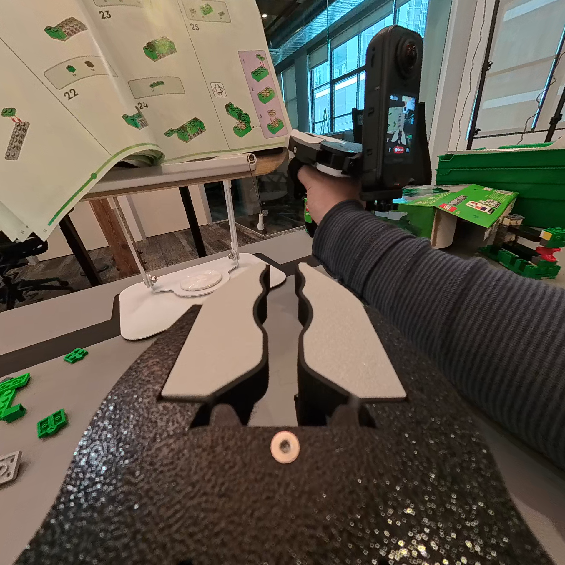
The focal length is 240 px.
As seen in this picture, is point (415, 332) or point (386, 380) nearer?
point (386, 380)

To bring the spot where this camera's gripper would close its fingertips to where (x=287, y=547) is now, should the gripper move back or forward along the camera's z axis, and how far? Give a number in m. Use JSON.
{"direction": "back", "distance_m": 0.106}

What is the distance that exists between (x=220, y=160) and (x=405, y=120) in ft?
0.65

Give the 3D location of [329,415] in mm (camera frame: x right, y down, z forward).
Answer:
(14, 41, 73)

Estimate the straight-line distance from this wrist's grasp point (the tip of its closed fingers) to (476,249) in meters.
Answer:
0.39

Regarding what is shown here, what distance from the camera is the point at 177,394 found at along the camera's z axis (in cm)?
6.3

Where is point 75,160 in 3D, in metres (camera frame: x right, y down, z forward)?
(-0.170, -0.100, 0.194)

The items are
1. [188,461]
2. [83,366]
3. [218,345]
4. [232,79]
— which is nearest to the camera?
[188,461]

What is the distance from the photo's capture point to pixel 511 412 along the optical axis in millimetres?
129

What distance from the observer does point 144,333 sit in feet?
0.89

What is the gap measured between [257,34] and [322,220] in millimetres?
283

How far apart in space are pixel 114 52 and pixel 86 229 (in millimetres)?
3610

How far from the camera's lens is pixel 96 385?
21.6 cm

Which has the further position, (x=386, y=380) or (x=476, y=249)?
(x=476, y=249)

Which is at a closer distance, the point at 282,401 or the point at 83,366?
the point at 282,401

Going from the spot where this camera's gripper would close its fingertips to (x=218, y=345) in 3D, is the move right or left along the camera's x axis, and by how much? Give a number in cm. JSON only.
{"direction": "left", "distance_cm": 2.1}

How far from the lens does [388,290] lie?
17.6 centimetres

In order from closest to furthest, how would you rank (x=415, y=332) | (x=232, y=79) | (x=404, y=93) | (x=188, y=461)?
(x=188, y=461) < (x=415, y=332) < (x=404, y=93) < (x=232, y=79)

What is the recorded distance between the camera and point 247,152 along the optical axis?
12.21 inches

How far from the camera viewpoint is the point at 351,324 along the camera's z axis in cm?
8.6

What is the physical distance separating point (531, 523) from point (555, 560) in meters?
0.01

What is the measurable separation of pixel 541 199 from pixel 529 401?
0.49 meters

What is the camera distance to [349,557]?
0.04 m

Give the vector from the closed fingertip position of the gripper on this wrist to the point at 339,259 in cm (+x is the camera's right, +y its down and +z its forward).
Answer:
(5.1, -1.1, 6.8)

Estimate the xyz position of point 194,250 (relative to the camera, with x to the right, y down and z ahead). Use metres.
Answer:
(-0.988, -0.360, 2.649)

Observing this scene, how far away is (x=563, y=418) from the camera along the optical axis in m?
0.11

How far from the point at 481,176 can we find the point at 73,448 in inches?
27.72
